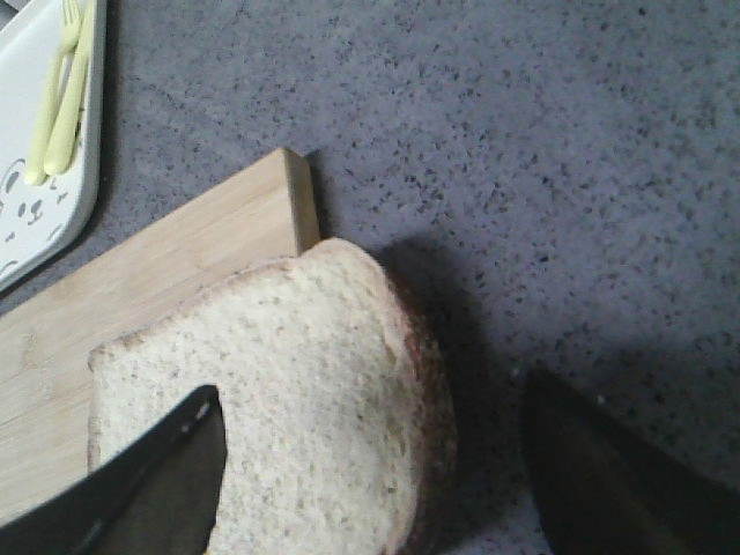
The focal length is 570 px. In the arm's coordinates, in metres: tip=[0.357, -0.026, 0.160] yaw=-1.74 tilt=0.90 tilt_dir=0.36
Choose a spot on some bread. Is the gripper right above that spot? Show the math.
Bread: pixel (325, 369)
Where the gripper would land: (461, 433)
Error right in the image ≈ -0.036 m
Error up in the image ≈ 0.020 m
Image right, in the arm's axes = (cos(yaw), sin(yaw)) = (cos(-1.74), sin(-1.74)) = (-0.168, -0.986)
Image up, in the arm's axes = (-sin(yaw), cos(yaw)) = (0.986, -0.168)
Move = error right · image right + error up · image up = -0.036 · (-0.168, -0.986) + 0.020 · (0.986, -0.168) = (0.026, 0.032) m
New position = tip + move = (0.357, -0.026) + (0.026, 0.032) = (0.383, 0.006) m
Length of the move = √(0.026² + 0.032²) = 0.041 m
Lined up (within 0.02 m)? 0.041 ≥ 0.02, so no
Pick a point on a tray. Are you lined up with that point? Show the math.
Tray: pixel (42, 216)
Where the gripper would land: (461, 433)
Error right in the image ≈ -0.278 m
Error up in the image ≈ 0.150 m
Image right, in the arm's axes = (cos(yaw), sin(yaw)) = (cos(-1.74), sin(-1.74)) = (-0.168, -0.986)
Image up, in the arm's axes = (-sin(yaw), cos(yaw)) = (0.986, -0.168)
Move = error right · image right + error up · image up = -0.278 · (-0.168, -0.986) + 0.150 · (0.986, -0.168) = (0.195, 0.249) m
New position = tip + move = (0.357, -0.026) + (0.195, 0.249) = (0.552, 0.223) m
Length of the move = √(0.195² + 0.249²) = 0.316 m
Lined up (within 0.02 m)? 0.316 ≥ 0.02, so no
